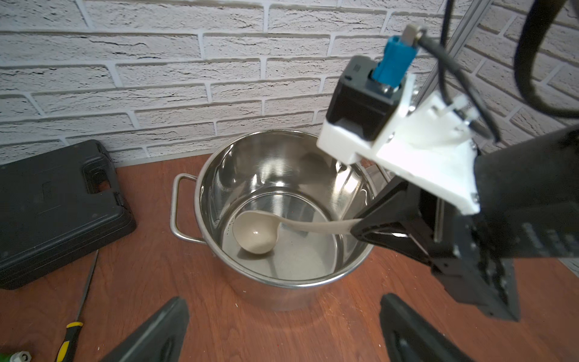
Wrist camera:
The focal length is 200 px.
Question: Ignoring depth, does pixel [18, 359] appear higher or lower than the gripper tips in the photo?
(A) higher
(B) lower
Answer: B

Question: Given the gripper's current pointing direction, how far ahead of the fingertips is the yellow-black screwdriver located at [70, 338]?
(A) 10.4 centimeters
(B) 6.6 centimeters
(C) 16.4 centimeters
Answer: A

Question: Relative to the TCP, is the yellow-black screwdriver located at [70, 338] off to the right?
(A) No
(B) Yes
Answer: A

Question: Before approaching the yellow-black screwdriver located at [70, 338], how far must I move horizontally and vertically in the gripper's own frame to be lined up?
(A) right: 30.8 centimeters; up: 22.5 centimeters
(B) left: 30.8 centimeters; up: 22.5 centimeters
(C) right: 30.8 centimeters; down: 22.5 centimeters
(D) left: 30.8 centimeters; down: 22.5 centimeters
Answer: D

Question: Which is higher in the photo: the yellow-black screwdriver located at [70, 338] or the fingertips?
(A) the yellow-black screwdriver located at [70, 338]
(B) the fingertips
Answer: B

